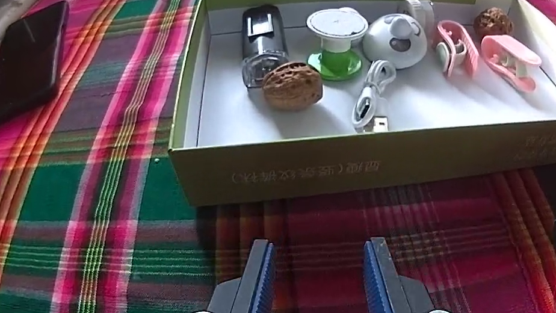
Question: Can you see whether the walnut at column 293, row 86 or the white round gadget at column 396, row 40 is farther from the camera? Reply in plain English.
Answer: It's the white round gadget.

Question: The walnut at column 293, row 86 — how wide is it in reality? Reply in plain English.
Answer: The walnut at column 293, row 86: about 0.029 meters.

